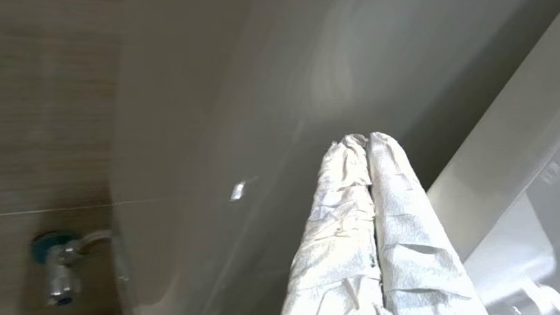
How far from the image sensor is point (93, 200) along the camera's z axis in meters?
0.484

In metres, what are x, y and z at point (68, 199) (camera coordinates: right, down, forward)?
(-0.215, 0.043, 0.472)

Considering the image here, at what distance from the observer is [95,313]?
0.644m

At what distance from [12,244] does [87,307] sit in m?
0.174

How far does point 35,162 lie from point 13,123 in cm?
4.8

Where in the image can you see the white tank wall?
(238, 94)

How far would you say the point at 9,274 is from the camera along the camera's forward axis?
1.728 ft

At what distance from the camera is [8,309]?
1.882ft

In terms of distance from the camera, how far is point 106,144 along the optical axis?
436 millimetres

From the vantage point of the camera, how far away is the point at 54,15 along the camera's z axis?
0.339 m

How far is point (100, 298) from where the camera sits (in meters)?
0.618

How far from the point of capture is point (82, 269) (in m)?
0.551

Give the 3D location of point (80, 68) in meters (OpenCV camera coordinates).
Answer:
(-0.159, -0.071, 0.374)
